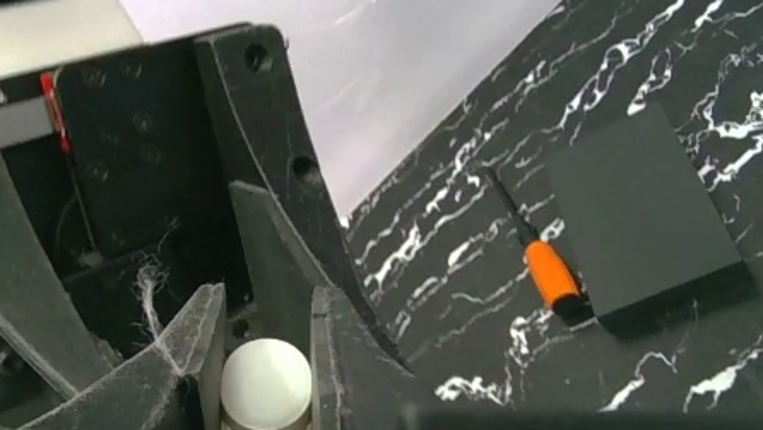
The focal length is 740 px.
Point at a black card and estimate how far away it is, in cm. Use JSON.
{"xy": [644, 215], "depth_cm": 52.9}
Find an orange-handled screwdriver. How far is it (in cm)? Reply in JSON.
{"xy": [550, 273], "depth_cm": 55.8}
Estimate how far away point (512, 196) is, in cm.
65.3
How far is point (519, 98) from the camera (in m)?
0.710
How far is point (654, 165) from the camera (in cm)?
54.5
